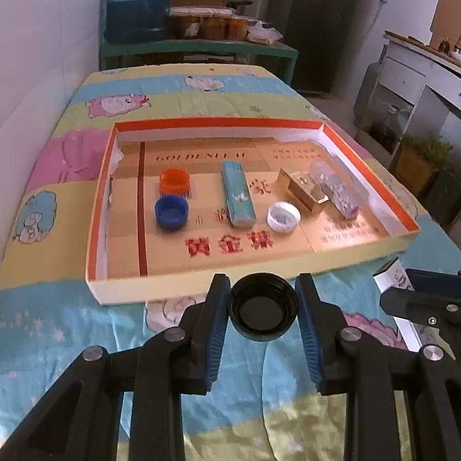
depth to the blue cap at x=172, y=212	23.5 centimetres
foreground pick, the tray vs the black cap at x=262, y=311	The black cap
grip width for the white cap at x=283, y=217	3.2 centimetres
further back: the dark fridge or the orange cap at x=174, y=182	The dark fridge
farther from lens, the white cap at x=283, y=217 or the quilt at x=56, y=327	The white cap
